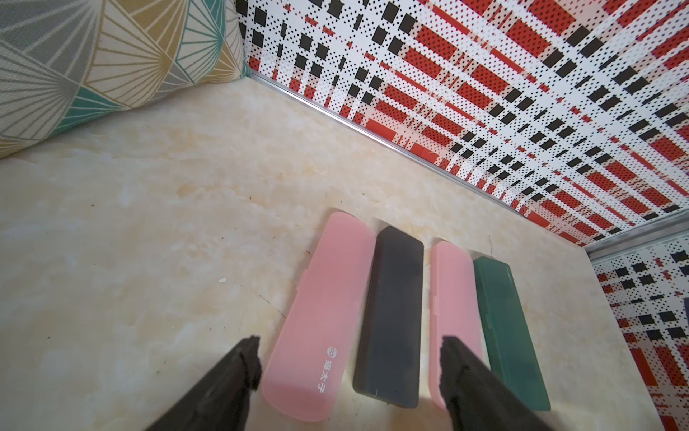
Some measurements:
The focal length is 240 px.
How far is the surface at <416, 221> from the surface at <420, 321>, in millimeters? Roughly is fine.
~164 mm
Range to the surface at <396, 168>, in millimeters? Roughly is fine.
~462 mm
how much further back is the surface at <313, 80> compared to the surface at <218, 100>
[millimeters] Roughly is fine.
~106 mm
